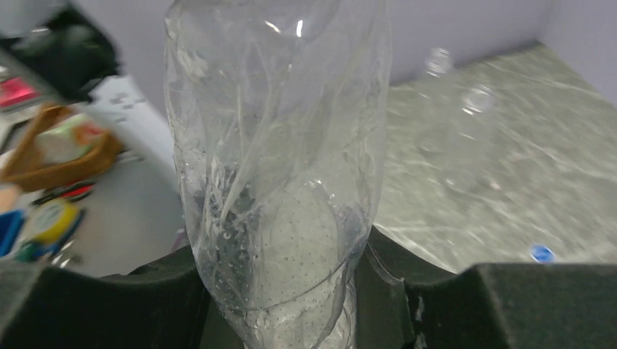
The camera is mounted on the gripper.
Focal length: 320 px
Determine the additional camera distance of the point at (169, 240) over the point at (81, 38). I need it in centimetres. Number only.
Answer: 28.1
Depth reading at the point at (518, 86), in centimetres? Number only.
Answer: 66.5
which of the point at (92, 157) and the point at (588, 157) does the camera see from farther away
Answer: point at (92, 157)
